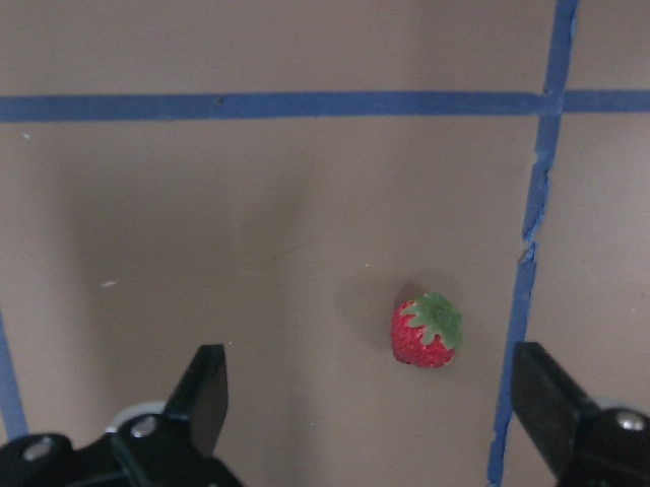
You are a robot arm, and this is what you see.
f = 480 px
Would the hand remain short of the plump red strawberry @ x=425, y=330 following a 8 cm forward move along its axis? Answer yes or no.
No
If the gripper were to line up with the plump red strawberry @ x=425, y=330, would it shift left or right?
Right
